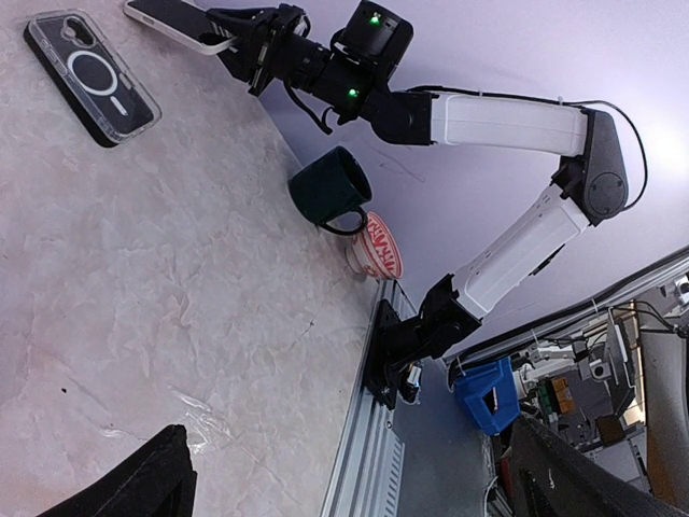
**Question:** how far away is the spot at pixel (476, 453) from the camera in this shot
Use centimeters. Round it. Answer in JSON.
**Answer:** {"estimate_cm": 75}

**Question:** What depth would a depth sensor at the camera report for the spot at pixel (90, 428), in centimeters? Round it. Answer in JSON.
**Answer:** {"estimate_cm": 17}

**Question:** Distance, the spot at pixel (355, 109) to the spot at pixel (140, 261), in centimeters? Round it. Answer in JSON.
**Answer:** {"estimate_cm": 27}

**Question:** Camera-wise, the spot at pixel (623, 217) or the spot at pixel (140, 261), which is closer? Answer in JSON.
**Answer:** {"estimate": "spot at pixel (140, 261)"}

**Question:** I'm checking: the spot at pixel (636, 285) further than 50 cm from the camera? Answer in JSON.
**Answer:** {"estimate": true}

